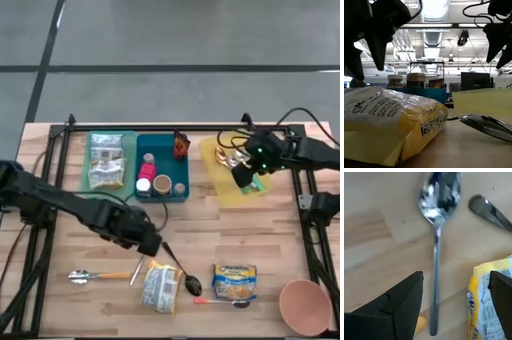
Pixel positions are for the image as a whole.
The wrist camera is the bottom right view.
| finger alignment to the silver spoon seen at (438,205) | left: 1.4 centimetres, up: 3.9 centimetres |
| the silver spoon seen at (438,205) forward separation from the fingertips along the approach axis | 6.5 centimetres |
